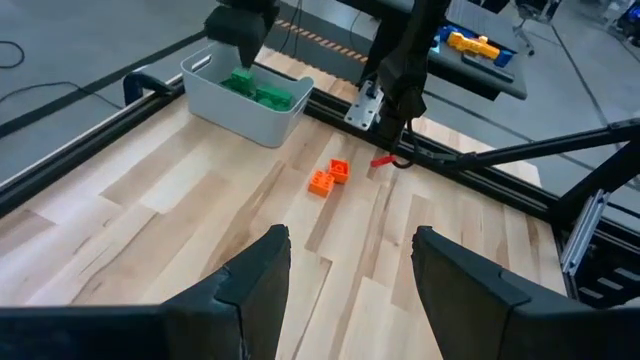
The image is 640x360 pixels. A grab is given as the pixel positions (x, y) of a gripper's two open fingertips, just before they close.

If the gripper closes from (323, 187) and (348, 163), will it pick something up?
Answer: No

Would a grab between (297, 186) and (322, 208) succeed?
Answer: No

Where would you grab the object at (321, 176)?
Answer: [[303, 181], [350, 187]]

